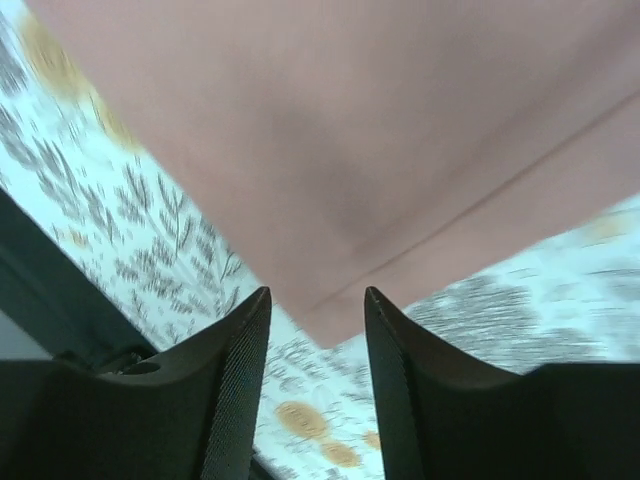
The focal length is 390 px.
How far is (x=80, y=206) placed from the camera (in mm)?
234

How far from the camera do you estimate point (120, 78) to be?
0.18 m

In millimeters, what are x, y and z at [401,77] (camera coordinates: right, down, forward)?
(31, -63, 148)

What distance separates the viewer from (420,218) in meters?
0.17

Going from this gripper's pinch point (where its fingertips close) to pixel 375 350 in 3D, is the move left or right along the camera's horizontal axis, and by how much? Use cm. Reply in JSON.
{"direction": "right", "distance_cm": 1.9}

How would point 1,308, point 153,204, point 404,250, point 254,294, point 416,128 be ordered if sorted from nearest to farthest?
point 254,294 → point 416,128 → point 404,250 → point 153,204 → point 1,308

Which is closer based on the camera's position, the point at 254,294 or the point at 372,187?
the point at 254,294

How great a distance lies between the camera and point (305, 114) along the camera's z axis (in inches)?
6.55

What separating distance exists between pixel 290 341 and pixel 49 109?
0.602 ft

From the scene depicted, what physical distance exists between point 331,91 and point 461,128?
0.175 ft

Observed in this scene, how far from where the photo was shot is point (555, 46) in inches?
5.10

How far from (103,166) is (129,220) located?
33mm

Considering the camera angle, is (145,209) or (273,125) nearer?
(273,125)

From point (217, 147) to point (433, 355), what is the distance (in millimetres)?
145

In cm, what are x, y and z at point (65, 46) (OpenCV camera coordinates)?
(-12.0, -9.3, 18.3)

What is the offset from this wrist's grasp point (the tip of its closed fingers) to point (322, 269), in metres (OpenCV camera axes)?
(0.002, -0.006, 0.056)

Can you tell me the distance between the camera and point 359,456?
0.918 feet

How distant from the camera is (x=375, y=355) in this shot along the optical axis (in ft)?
0.41

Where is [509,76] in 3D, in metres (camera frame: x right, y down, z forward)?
(0.067, -0.059, 0.138)

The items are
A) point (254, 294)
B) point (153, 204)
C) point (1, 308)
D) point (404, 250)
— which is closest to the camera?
point (254, 294)

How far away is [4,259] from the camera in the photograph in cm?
28.4

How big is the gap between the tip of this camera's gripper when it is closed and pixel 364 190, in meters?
0.06

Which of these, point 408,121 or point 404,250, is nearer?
point 408,121

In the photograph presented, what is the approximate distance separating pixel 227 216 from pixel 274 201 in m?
0.03

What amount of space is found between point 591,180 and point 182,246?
0.656 feet

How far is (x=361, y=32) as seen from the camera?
0.474 ft

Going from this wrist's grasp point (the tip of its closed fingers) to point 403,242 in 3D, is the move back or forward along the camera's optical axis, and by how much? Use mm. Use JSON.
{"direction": "forward", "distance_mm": 34}
